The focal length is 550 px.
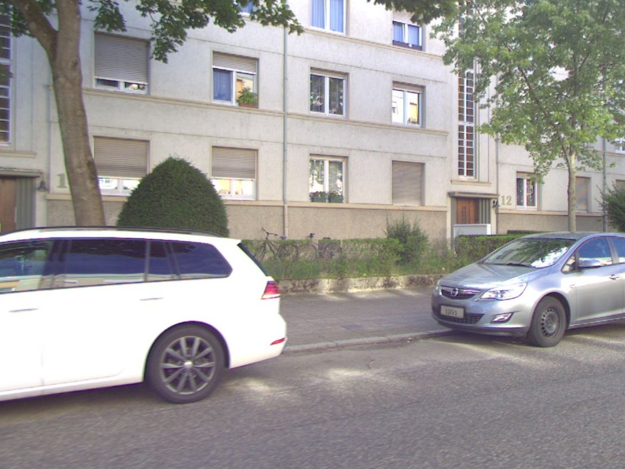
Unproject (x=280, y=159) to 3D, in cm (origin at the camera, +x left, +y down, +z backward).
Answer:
(111, -253, -1929)

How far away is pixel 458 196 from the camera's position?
23703 mm

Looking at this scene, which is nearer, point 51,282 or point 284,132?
point 51,282

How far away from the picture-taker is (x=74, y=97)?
8793mm

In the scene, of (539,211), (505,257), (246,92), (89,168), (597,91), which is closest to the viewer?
(505,257)

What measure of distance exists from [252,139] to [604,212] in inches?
611

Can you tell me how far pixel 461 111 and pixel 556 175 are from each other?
6120 millimetres

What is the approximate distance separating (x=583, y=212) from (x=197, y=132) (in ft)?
63.2

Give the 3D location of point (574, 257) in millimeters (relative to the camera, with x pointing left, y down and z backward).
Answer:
(-3589, 311, -7339)

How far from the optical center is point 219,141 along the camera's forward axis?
18.5 meters

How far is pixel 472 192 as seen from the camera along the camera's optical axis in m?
23.9

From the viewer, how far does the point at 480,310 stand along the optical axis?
695cm

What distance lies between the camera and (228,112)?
1843 cm

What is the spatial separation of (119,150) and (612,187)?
19579mm

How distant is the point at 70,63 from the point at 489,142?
19119 millimetres

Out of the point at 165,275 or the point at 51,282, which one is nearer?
the point at 51,282

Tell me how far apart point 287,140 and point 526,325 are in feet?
44.7

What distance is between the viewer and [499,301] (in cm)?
689

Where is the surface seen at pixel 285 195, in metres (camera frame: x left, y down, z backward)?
(0.91, -1.32, -19.36)

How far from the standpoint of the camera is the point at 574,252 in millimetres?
7413

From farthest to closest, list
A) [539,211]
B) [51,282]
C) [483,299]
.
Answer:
[539,211]
[483,299]
[51,282]

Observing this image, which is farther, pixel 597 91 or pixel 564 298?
pixel 597 91

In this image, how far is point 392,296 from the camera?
10908 millimetres
